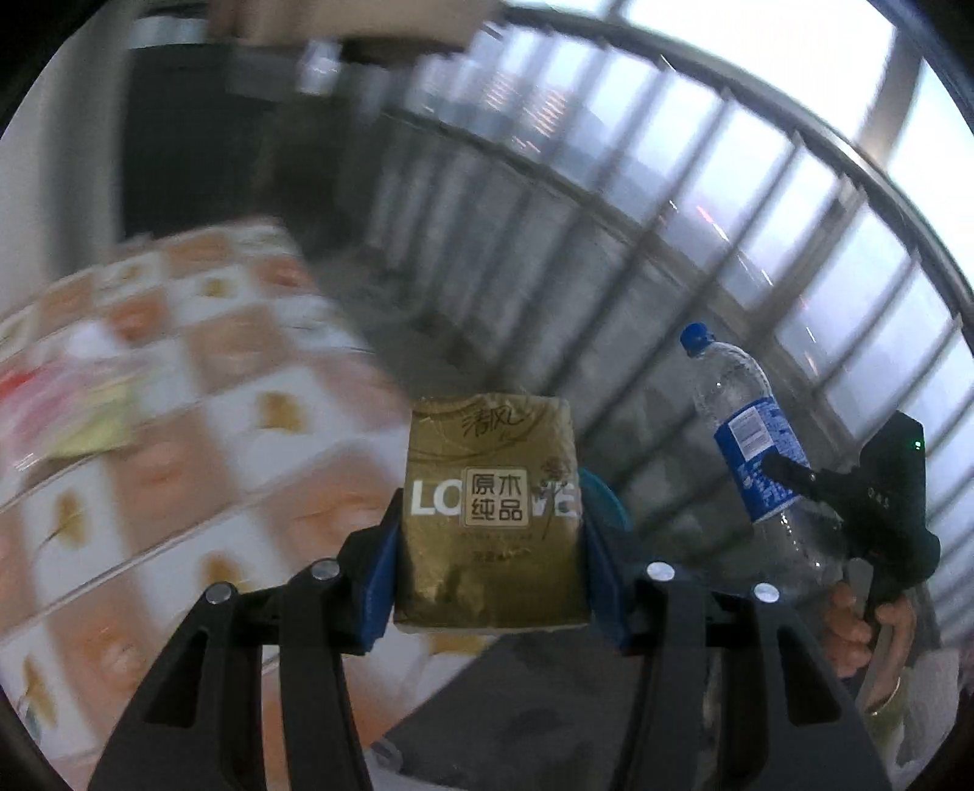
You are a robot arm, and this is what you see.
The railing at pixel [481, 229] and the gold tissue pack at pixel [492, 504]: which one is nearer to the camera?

Pretty sure it's the gold tissue pack.

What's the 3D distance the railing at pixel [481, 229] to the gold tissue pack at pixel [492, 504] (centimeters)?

It comes to 100.6 cm.

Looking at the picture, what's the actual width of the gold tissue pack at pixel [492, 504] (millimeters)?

It's about 53 mm across.

